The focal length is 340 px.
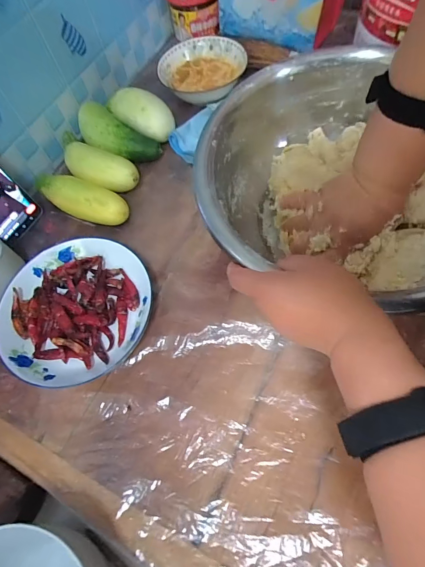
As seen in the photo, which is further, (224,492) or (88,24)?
(88,24)

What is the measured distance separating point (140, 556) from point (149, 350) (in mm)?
188

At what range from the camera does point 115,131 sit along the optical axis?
474 mm

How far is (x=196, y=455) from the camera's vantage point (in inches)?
13.34

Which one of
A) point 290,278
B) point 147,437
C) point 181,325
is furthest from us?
point 181,325

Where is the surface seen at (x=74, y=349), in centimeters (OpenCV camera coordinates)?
(-15.5, 7.4, 37.7)

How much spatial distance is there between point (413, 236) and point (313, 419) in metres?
0.213

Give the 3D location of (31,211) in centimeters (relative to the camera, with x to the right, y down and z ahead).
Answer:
(-25.3, -10.1, 47.0)

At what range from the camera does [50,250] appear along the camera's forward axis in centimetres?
42.1

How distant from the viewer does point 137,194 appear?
48.8 centimetres

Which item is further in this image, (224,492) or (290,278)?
(224,492)

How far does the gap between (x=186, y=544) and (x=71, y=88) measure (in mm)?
589

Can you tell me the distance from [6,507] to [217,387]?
0.234 m

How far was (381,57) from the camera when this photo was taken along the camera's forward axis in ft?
1.273

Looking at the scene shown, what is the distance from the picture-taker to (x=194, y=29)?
58.0cm

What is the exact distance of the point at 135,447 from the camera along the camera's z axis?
0.346 metres

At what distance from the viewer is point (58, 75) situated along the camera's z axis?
1.547 ft

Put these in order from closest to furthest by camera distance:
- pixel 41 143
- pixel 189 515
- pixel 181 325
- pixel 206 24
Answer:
pixel 189 515, pixel 181 325, pixel 41 143, pixel 206 24

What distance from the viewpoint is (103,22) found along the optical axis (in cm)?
49.8

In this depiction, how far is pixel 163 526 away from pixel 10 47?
0.560 meters

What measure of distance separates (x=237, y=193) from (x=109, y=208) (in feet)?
0.553

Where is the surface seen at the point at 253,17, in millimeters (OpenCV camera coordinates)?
(66, -426, 538)
